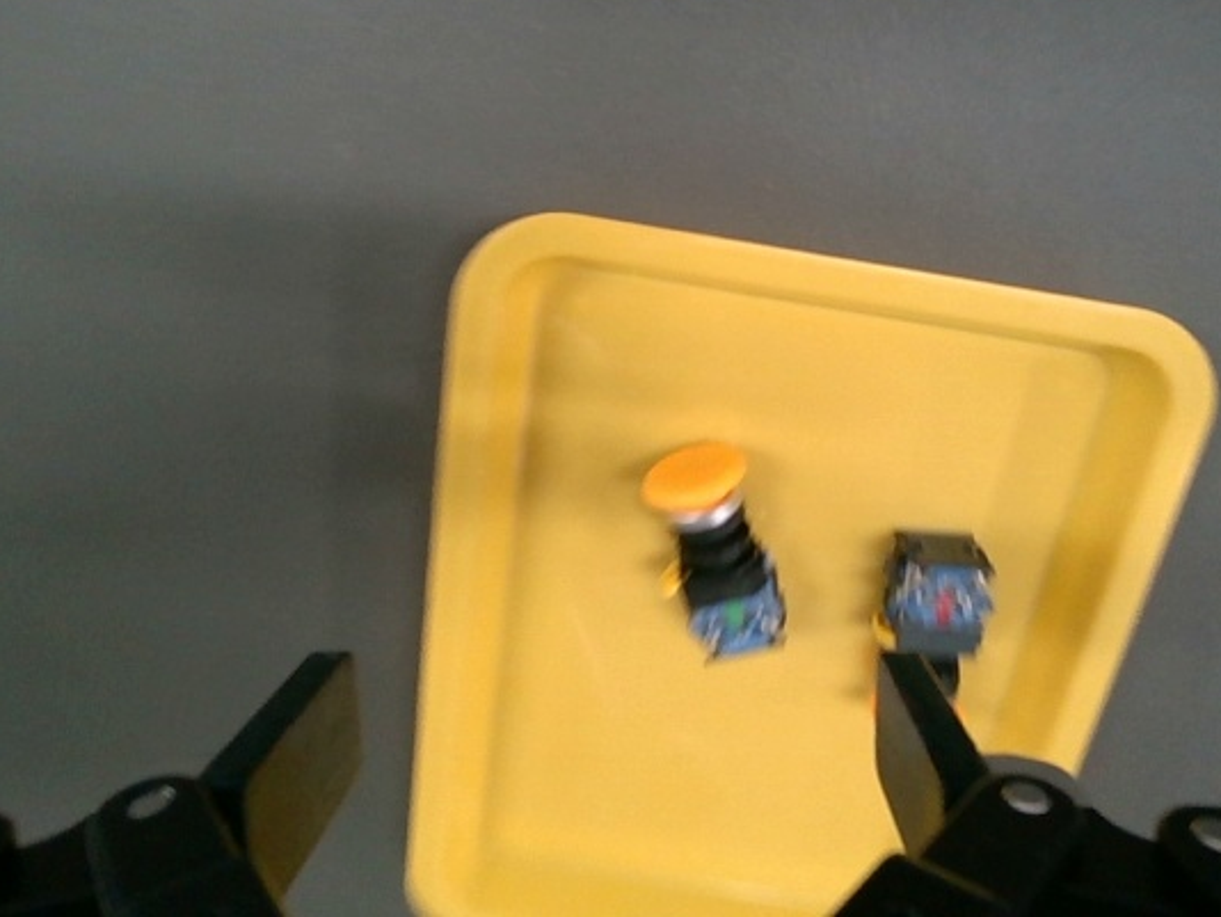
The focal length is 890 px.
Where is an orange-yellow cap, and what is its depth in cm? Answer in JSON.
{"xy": [693, 476], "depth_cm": 32.7}
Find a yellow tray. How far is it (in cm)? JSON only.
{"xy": [602, 769], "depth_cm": 39.6}
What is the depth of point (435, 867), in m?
0.387
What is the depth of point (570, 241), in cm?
29.6
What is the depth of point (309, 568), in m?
0.372
